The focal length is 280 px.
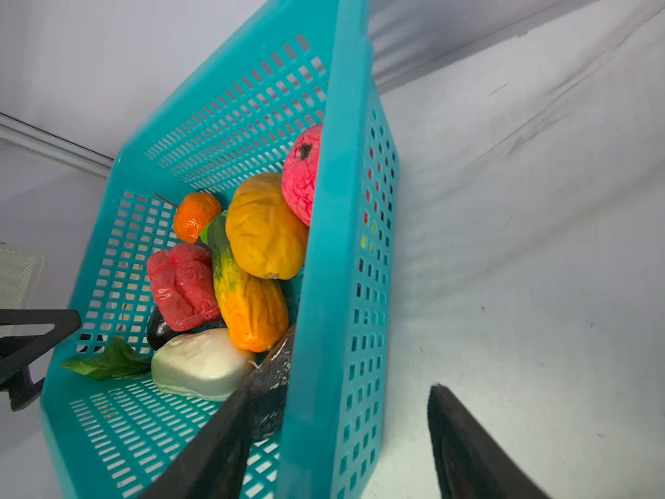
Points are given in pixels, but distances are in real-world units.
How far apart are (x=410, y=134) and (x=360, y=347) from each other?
145 mm

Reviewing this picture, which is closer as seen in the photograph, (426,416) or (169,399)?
(426,416)

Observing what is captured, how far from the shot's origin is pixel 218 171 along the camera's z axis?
0.277 metres

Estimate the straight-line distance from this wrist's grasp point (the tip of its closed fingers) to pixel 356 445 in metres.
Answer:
0.047

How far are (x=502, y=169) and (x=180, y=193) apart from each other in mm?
313

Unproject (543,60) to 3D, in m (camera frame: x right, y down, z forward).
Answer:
(0.118, -0.099, 0.151)

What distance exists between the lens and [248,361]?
0.208 meters

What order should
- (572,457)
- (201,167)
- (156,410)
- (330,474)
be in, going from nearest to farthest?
1. (330,474)
2. (572,457)
3. (156,410)
4. (201,167)

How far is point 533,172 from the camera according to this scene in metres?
0.144

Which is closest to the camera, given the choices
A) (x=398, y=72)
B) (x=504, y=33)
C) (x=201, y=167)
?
(x=504, y=33)

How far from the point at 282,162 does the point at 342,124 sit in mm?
151

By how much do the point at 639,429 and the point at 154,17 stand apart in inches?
14.84

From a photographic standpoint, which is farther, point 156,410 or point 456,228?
point 156,410

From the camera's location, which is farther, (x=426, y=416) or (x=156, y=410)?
(x=156, y=410)

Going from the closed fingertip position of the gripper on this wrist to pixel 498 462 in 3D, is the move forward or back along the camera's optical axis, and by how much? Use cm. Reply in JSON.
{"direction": "back", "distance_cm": 3.3}

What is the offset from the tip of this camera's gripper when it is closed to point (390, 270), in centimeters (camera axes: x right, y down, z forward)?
(3.6, -3.6, 8.2)

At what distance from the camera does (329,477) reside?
0.080m

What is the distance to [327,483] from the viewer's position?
8.0 centimetres

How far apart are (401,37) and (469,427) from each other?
9.30 inches

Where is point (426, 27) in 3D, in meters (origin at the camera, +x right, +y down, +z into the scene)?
(0.068, -0.151, 0.198)

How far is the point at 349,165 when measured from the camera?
0.093 m

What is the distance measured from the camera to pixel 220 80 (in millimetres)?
182

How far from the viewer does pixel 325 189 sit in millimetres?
96

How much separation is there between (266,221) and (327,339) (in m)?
0.120

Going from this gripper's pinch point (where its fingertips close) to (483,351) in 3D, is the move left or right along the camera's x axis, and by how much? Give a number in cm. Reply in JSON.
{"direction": "right", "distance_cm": 7.6}

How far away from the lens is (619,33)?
0.430 ft

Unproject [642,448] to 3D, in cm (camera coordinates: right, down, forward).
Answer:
(11.4, 6.8, 10.3)
